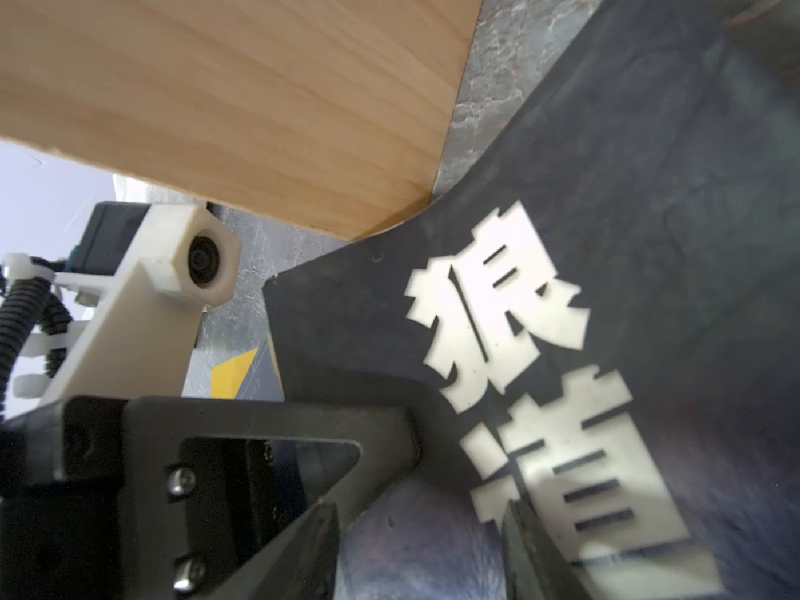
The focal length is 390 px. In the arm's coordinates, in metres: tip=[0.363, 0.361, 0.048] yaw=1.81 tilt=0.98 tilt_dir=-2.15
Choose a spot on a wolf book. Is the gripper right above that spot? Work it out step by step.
Wolf book: pixel (698, 306)
Going straight down, the gripper lands at: (474, 502)
Offset right in the image: about 0.057 m
Offset up in the image: about 0.047 m
Image right, in the arm's axes = (cos(yaw), sin(yaw)) = (cos(1.81), sin(1.81)) = (-0.237, 0.972)
Image up, in the arm's axes = (-sin(yaw), cos(yaw)) = (-0.972, -0.237)
Move = offset right * image right + offset up * image up = 0.057 * (-0.237, 0.972) + 0.047 * (-0.972, -0.237) = (-0.059, 0.044) m
Goal = tip + move = (0.363, 0.361) + (-0.059, 0.044) = (0.304, 0.405) m
Length of the move = sqrt((-0.059)^2 + 0.044^2) = 0.074 m
Lined up (within 0.02 m)? 0.074 >= 0.02, so no
